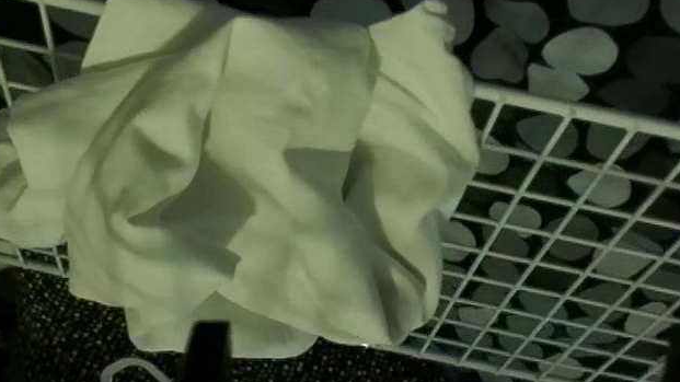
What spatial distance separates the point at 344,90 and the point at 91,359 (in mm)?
500

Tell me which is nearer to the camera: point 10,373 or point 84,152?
point 84,152

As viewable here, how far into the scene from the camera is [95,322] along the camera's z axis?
0.682m

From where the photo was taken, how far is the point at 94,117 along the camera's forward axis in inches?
12.71

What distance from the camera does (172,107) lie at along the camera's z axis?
308 millimetres

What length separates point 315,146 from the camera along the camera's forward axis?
327 millimetres

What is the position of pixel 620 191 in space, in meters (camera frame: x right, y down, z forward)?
(0.195, 0.001, 0.577)

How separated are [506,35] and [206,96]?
0.845 feet

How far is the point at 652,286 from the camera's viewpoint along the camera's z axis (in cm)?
64.5

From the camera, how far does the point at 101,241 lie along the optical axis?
1.007 feet

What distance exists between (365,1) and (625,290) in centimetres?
32.1

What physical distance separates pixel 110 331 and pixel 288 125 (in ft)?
1.414

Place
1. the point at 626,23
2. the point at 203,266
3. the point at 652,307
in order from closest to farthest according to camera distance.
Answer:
the point at 203,266
the point at 626,23
the point at 652,307

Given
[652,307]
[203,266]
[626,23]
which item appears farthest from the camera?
[652,307]

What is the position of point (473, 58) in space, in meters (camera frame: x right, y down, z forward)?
(0.085, -0.084, 0.529)

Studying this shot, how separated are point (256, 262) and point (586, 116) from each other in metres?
0.148

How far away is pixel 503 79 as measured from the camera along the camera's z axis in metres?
0.539

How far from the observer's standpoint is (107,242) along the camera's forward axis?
0.301m

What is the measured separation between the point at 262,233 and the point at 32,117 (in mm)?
105

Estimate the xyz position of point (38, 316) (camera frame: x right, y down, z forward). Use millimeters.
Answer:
(-269, 112, 696)

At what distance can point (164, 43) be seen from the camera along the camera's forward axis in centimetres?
32.3

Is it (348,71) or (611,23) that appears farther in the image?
(611,23)
